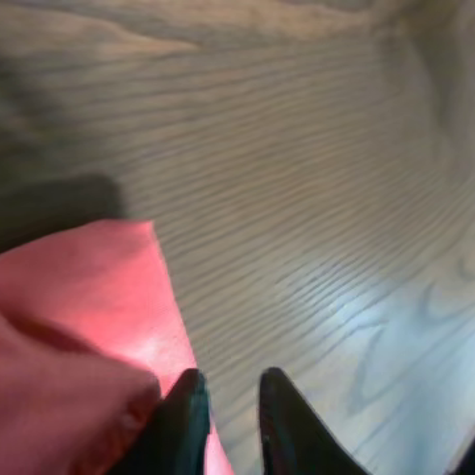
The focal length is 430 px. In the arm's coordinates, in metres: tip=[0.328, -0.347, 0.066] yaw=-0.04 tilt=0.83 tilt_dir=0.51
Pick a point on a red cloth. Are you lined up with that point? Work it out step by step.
Red cloth: at (8, 331)
Where the gripper would land if it went straight down: (104, 333)
Offset right in the picture ≈ -0.028 m
Offset up in the picture ≈ 0.005 m
Picture right, in the arm's axes = (cos(yaw), sin(yaw)) = (cos(-0.04), sin(-0.04)) = (0.999, -0.040)
Picture up, in the arm's axes = (-sin(yaw), cos(yaw)) = (0.040, 0.999)
Move = offset right × picture right + offset up × picture up = -0.028 × (0.999, -0.040) + 0.005 × (0.040, 0.999) = (-0.028, 0.006) m
Target = tip + move = (0.328, -0.347) + (-0.028, 0.006) = (0.300, -0.341) m
Length of the move = √((-0.028)² + 0.006²) = 0.029 m
Lined up (within 0.02 m)? 0.029 ≥ 0.02, so no
